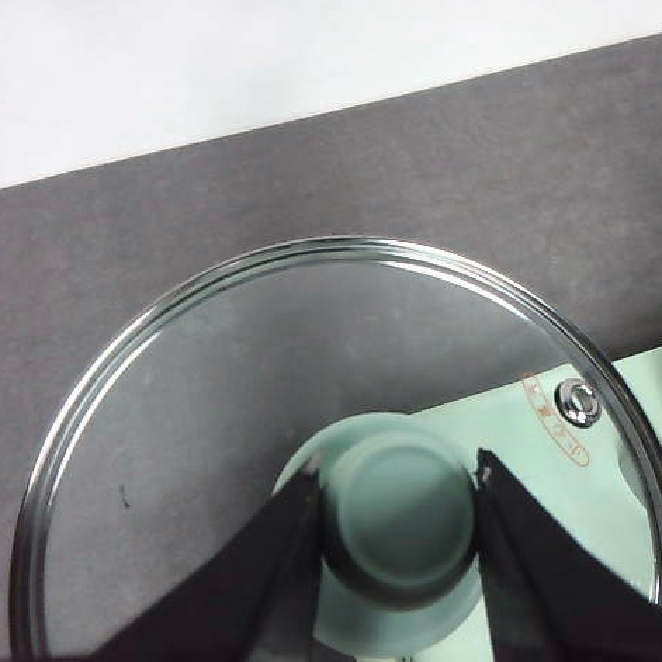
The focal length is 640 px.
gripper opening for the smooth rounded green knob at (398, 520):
2.5 centimetres
